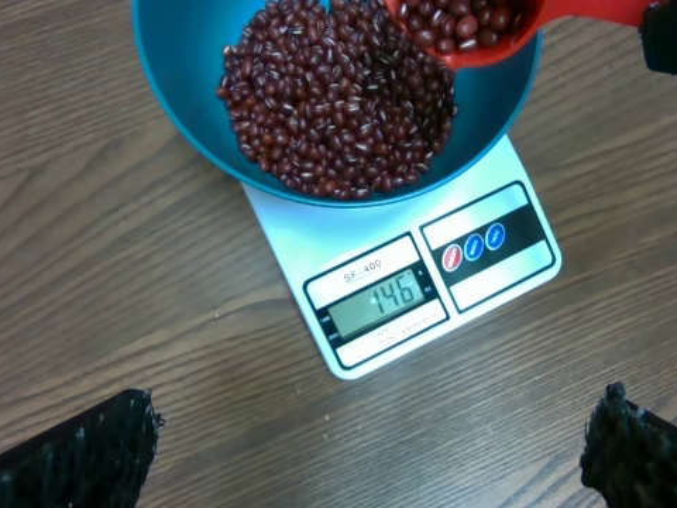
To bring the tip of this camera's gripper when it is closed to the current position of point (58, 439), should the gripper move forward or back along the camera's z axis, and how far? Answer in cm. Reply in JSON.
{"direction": "back", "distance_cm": 2.1}

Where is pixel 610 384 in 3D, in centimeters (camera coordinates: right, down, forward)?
(16.9, 8.1, 26.9)

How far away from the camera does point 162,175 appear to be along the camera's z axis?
0.935ft

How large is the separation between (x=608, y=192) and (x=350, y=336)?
0.626 feet

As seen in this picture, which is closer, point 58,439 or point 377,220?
point 58,439

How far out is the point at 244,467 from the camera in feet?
0.874

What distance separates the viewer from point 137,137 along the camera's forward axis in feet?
0.943

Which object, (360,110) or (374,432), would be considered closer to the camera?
(360,110)

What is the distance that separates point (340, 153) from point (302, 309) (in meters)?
0.089

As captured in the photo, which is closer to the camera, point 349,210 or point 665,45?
point 665,45

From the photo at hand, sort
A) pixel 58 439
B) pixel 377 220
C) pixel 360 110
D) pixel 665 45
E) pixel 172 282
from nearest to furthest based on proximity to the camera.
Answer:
1. pixel 58 439
2. pixel 665 45
3. pixel 360 110
4. pixel 377 220
5. pixel 172 282

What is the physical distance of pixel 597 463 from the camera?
0.302ft

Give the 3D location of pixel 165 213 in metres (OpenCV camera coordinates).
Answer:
(-0.102, -0.024, 0.282)

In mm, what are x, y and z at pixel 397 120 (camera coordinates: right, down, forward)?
(30, -67, 227)

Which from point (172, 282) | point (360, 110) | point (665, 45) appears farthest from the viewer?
point (172, 282)

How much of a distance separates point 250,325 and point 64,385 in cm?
10.9

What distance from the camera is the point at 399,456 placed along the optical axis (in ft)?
0.873

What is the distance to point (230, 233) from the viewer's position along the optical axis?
28.1 centimetres

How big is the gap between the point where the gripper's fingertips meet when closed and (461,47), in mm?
121

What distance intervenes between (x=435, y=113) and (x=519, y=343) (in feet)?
0.481

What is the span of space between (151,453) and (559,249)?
0.240 m

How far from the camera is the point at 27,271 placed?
0.279 metres

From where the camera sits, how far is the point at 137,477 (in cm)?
9.4

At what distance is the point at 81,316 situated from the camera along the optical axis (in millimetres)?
276

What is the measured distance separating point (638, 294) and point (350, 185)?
20.1 cm

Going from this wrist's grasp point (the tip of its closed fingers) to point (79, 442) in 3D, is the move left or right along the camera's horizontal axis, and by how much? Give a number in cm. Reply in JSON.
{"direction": "left", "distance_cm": 4.9}

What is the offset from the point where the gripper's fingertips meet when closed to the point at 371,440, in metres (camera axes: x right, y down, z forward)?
(0.012, 0.076, 0.172)
